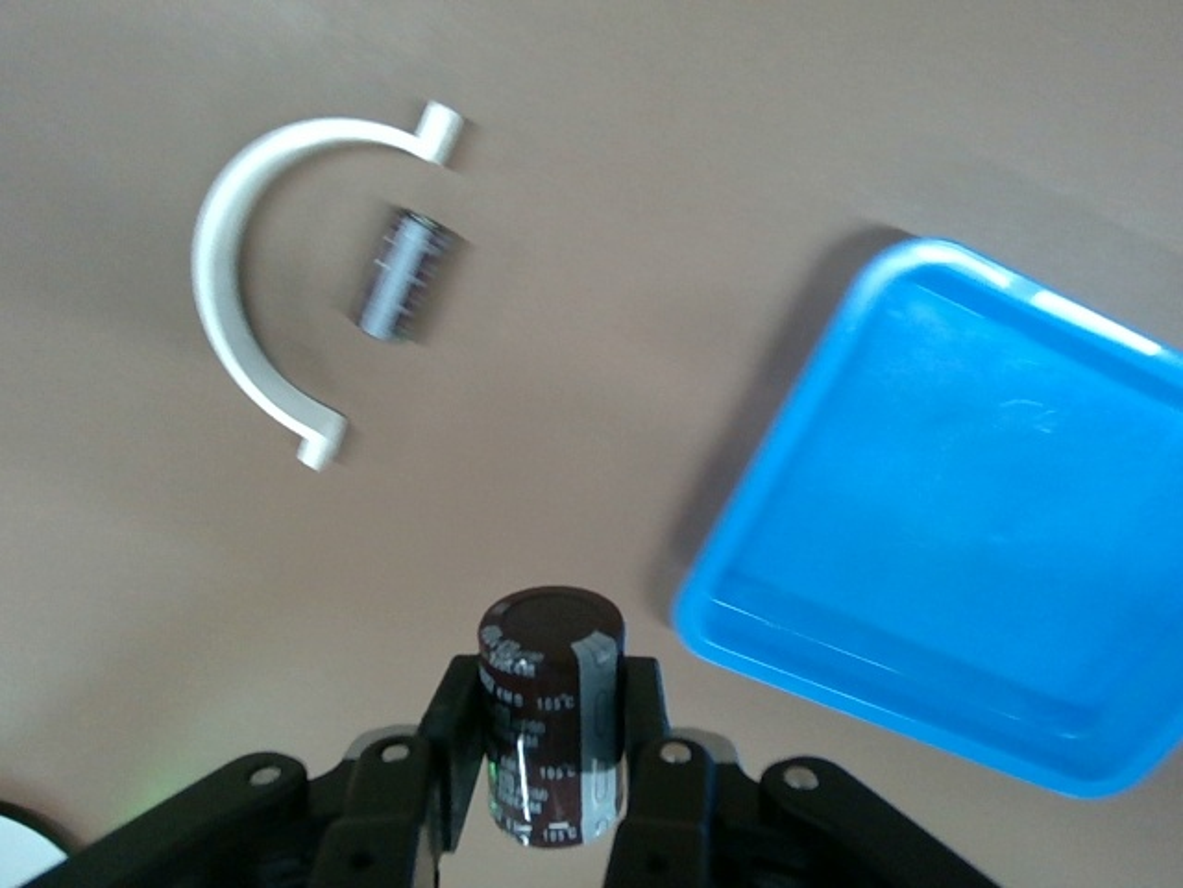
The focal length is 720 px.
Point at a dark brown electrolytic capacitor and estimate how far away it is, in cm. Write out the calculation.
Location: (548, 703)
Edges: (550, 587), (550, 848)
Size in the image = 848 - 587 = 261 px
Real size ≈ 5.2 cm
Distance from the camera = focal length · real size / size in the image = 720 · 5.2 / 261 = 14.3 cm
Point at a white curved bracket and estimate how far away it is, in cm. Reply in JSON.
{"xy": [231, 278], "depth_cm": 37.3}
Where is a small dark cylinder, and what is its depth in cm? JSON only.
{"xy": [403, 274], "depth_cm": 34.6}
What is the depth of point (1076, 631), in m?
0.447
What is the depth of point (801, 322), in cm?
38.0
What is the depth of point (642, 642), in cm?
45.8
